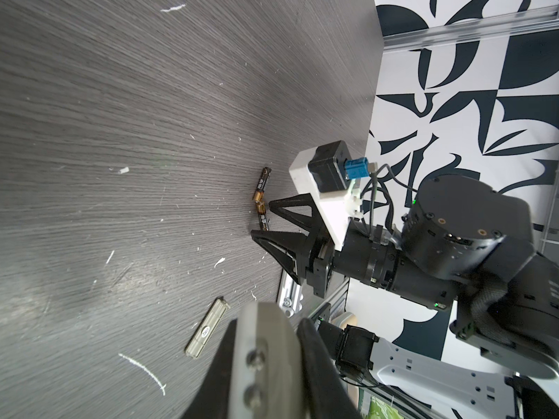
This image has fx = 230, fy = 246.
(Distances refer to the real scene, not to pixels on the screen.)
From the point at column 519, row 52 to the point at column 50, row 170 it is 955 millimetres.
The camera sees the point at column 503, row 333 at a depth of 191 millimetres.
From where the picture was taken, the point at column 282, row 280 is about 389 millimetres away.
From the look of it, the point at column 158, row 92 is 166 millimetres from the camera.
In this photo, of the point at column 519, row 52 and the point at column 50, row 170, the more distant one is the point at column 519, row 52.
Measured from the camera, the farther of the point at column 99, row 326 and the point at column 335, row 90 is the point at column 335, row 90.
